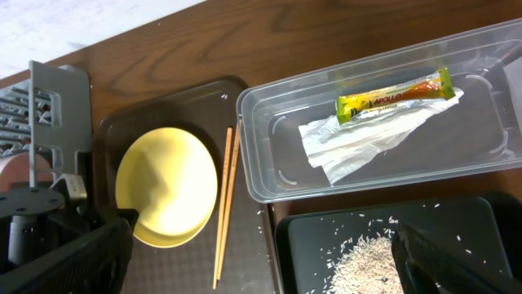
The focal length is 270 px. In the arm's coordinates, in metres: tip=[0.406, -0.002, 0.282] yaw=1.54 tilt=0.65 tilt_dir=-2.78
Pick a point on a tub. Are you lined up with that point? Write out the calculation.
Tub: pixel (270, 163)
Where the gripper would land if lowered straight down: (317, 203)
Offset right in the image ≈ -0.065 m
Offset up in the image ≈ 0.056 m
Image right, in the arm's axes = (cos(yaw), sin(yaw)) = (cos(1.54), sin(1.54)) = (0.031, 1.000)
Image up, in the arm's axes = (-sin(yaw), cos(yaw)) = (-1.000, 0.031)
Move = offset right × image right + offset up × image up = -0.065 × (0.031, 1.000) + 0.056 × (-1.000, 0.031) = (-0.058, -0.063) m
Goal = tip + move = (0.406, -0.002) + (-0.058, -0.063) = (0.348, -0.065) m
Length of the move = √((-0.058)² + (-0.063)²) = 0.086 m
Lined up (within 0.02 m)? 0.086 ≥ 0.02, so no
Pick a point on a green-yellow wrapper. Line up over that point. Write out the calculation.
Green-yellow wrapper: pixel (395, 96)
Where the gripper would land if lowered straight down: (317, 203)
Offset right in the image ≈ 0.102 m
Offset up in the image ≈ 0.132 m
Image right, in the arm's axes = (cos(yaw), sin(yaw)) = (cos(1.54), sin(1.54)) = (0.031, 1.000)
Image up, in the arm's axes = (-sin(yaw), cos(yaw)) = (-1.000, 0.031)
Move = offset right × image right + offset up × image up = 0.102 × (0.031, 1.000) + 0.132 × (-1.000, 0.031) = (-0.129, 0.106) m
Goal = tip + move = (0.406, -0.002) + (-0.129, 0.106) = (0.277, 0.104) m
Length of the move = √((-0.129)² + 0.106²) = 0.167 m
Lined up already (within 0.02 m)? 0.167 ≥ 0.02, so no
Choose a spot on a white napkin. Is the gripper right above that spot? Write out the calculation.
White napkin: pixel (359, 143)
Where the gripper would land if lowered straight down: (317, 203)
Offset right in the image ≈ 0.058 m
Offset up in the image ≈ 0.078 m
Image right, in the arm's axes = (cos(yaw), sin(yaw)) = (cos(1.54), sin(1.54)) = (0.031, 1.000)
Image up, in the arm's axes = (-sin(yaw), cos(yaw)) = (-1.000, 0.031)
Move = offset right × image right + offset up × image up = 0.058 × (0.031, 1.000) + 0.078 × (-1.000, 0.031) = (-0.076, 0.060) m
Goal = tip + move = (0.406, -0.002) + (-0.076, 0.060) = (0.330, 0.058) m
Length of the move = √((-0.076)² + 0.060²) = 0.097 m
Lined up (within 0.02 m)? 0.097 ≥ 0.02, so no
